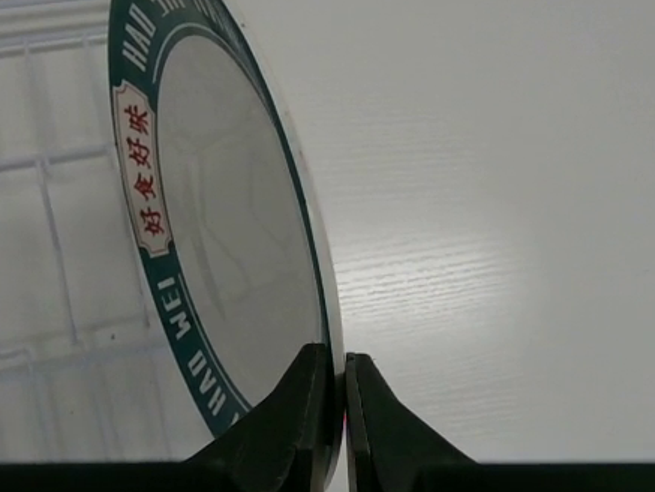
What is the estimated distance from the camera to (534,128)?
0.38 meters

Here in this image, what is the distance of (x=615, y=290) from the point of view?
378mm

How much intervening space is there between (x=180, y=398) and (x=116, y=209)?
114 millimetres

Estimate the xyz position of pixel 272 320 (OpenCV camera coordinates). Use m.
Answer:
(-0.017, 0.023, 0.184)

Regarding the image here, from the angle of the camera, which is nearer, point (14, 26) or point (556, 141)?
point (14, 26)

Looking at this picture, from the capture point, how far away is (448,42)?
1.227 ft

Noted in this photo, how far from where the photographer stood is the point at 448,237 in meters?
0.36

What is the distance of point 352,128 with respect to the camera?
0.36 metres

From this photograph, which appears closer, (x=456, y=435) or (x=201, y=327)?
(x=201, y=327)

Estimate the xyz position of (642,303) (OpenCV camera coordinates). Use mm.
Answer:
(207, 38, 380)

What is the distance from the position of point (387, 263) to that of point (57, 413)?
20.8cm

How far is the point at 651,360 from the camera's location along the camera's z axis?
378 mm

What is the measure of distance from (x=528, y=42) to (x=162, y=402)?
317 millimetres

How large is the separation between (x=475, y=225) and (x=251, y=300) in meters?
0.21

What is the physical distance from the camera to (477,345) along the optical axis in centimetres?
36.3

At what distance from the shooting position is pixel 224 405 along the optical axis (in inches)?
8.44

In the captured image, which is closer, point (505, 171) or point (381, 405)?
point (381, 405)
